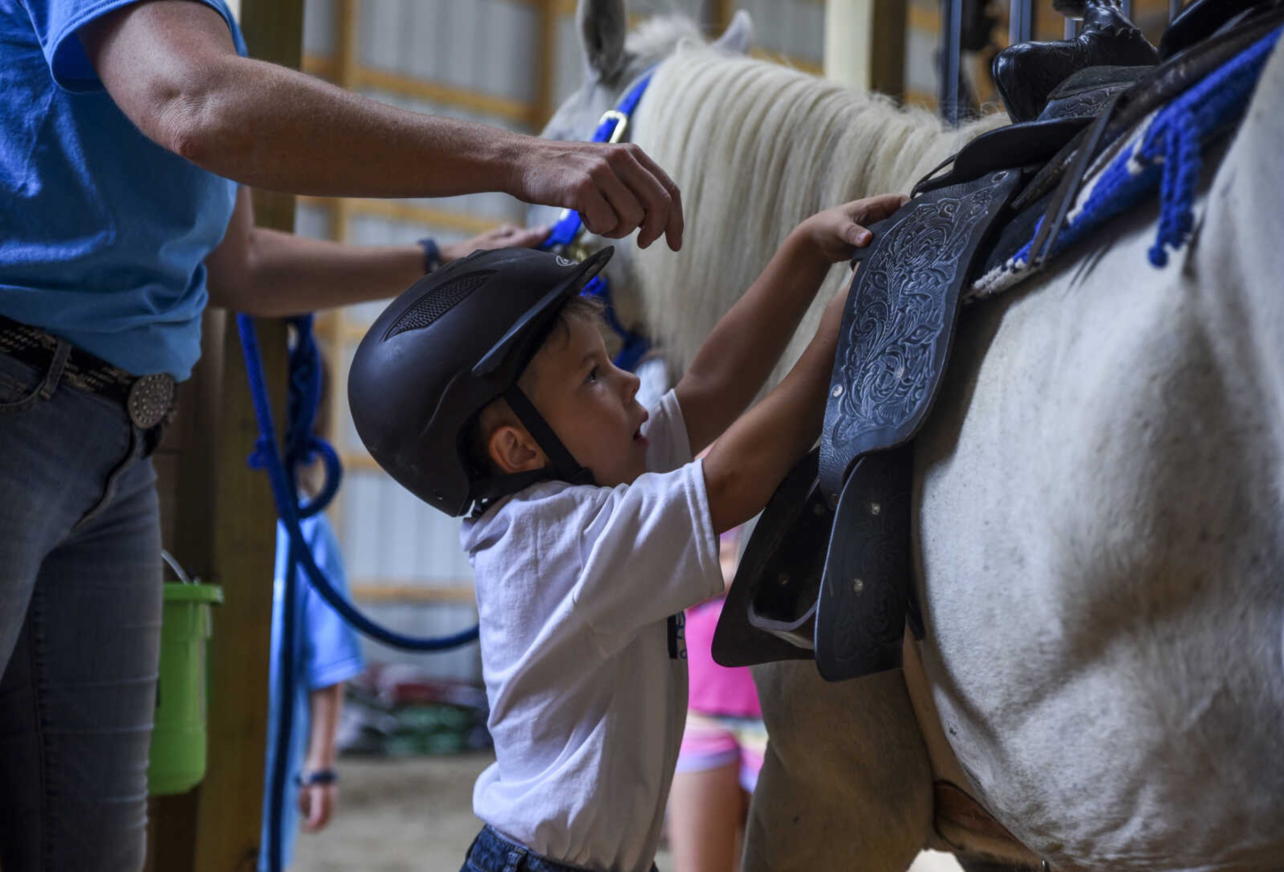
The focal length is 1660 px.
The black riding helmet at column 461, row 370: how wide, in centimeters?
24 centimeters
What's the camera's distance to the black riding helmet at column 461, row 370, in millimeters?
1514 millimeters
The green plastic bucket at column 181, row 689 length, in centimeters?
27 centimeters
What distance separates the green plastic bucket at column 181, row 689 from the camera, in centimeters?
200 centimeters
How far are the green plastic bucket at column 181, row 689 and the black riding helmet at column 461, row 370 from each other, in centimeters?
73 centimeters
